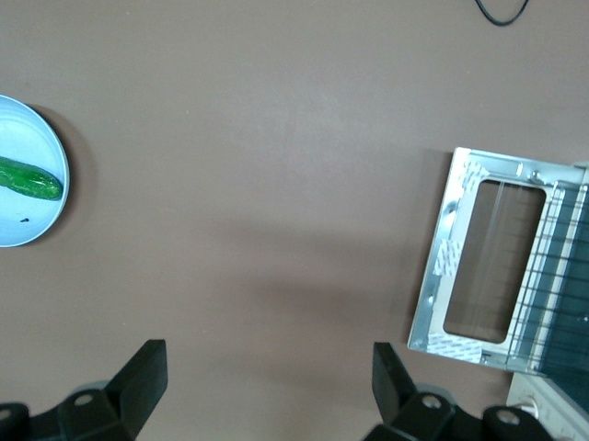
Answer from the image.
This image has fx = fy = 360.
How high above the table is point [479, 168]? Around 0.039 m.
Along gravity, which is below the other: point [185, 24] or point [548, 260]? Point [185, 24].
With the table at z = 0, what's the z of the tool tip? Around 0.378 m.
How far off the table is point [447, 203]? Around 0.035 m.
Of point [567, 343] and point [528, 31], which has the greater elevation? Point [567, 343].
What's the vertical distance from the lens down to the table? Around 0.524 m.
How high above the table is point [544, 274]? Around 0.041 m.
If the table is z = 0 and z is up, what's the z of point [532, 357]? Around 0.047 m.
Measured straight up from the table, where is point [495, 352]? Around 0.040 m.
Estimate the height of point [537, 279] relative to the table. Around 0.038 m.
